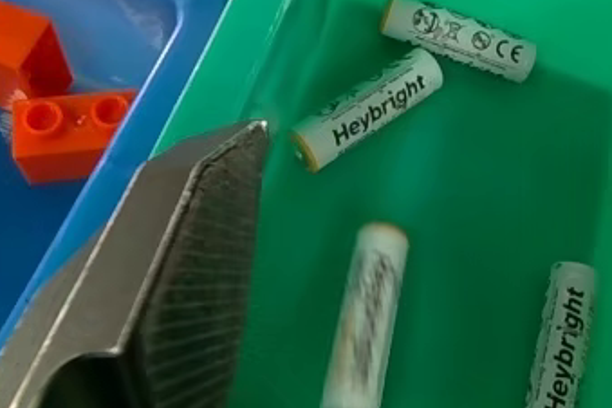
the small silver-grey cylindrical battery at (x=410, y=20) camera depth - 22.5 centimetres
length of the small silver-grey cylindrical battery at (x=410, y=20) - 5.1 centimetres
